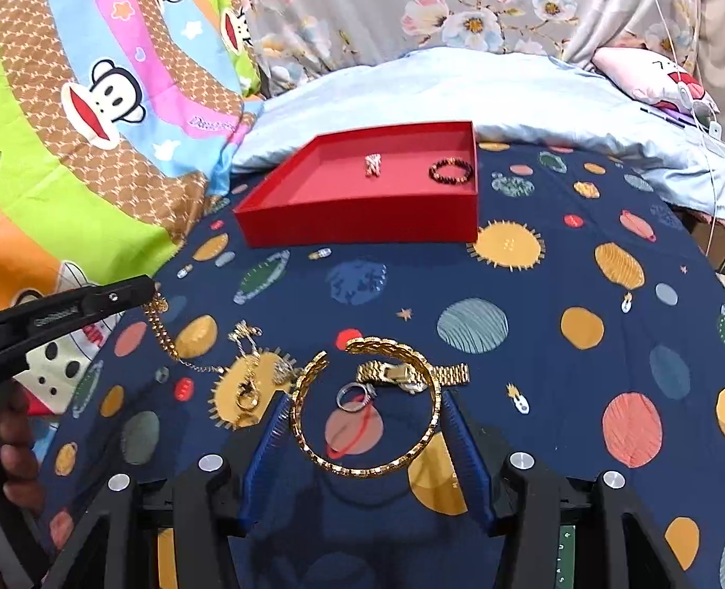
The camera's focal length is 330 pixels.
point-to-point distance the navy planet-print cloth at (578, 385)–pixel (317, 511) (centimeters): 16.9
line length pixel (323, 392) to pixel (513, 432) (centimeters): 12.0
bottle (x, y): Not found
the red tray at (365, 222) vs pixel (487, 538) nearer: pixel (487, 538)
